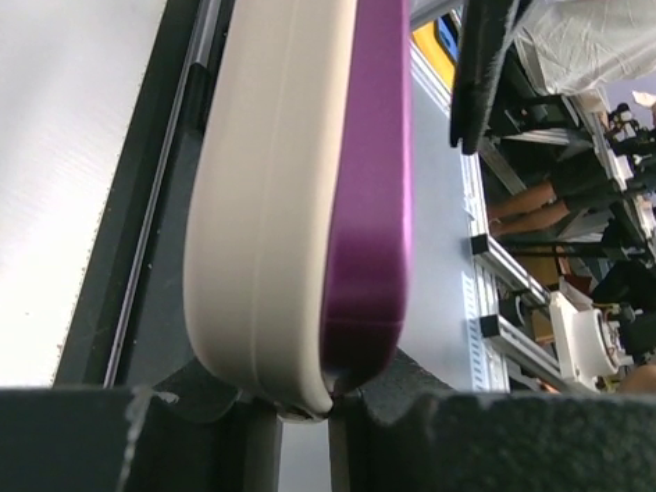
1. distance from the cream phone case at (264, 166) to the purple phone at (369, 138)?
approximately 1.3 cm
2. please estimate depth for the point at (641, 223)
approximately 343.3 cm
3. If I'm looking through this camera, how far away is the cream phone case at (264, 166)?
approximately 5.9 cm
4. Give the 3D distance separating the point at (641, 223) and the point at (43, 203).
approximately 378.3 cm
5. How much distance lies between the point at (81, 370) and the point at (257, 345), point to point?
approximately 26.1 cm
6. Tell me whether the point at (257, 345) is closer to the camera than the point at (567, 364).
yes
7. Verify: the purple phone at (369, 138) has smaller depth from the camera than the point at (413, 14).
yes
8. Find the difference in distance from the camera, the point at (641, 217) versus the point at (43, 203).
approximately 313.6 cm
